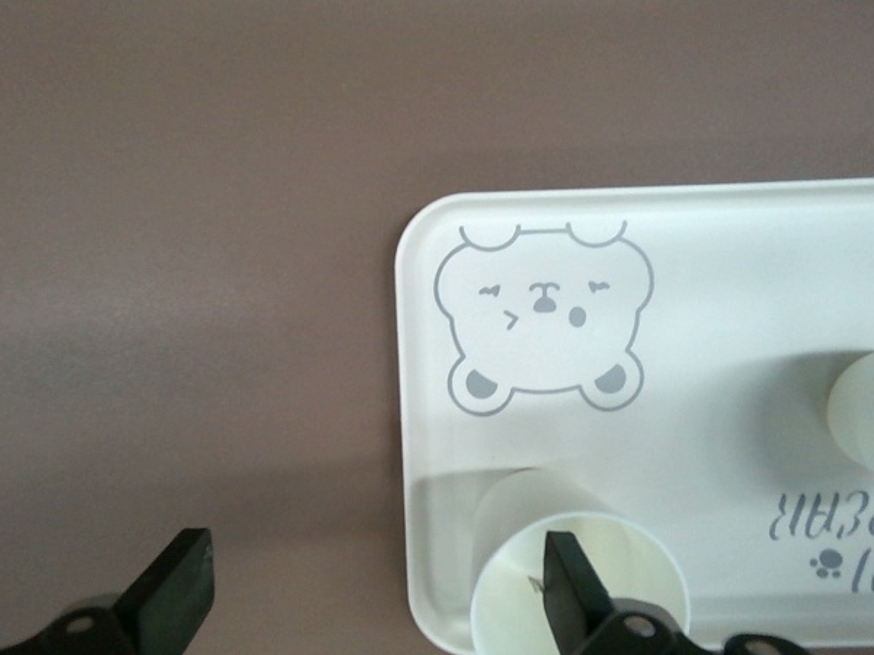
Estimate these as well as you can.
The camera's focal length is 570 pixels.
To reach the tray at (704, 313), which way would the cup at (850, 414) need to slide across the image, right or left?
left

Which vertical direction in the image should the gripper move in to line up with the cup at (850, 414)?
up

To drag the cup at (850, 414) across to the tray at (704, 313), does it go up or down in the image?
up

